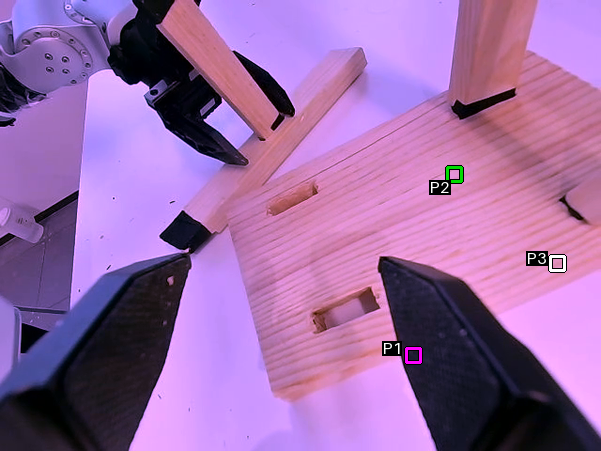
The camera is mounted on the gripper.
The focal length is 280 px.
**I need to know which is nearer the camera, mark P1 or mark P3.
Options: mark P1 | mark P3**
mark P1

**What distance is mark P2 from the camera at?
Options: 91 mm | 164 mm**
164 mm

